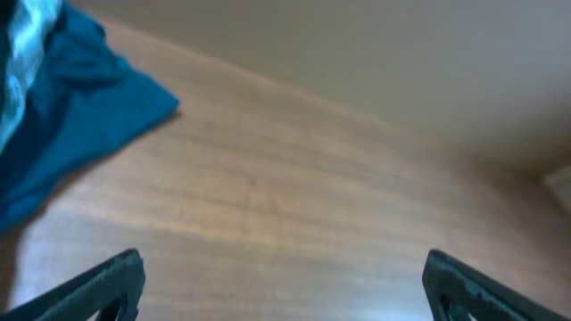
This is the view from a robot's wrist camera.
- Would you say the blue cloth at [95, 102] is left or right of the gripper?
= left
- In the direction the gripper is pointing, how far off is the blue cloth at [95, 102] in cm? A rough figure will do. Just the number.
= 28
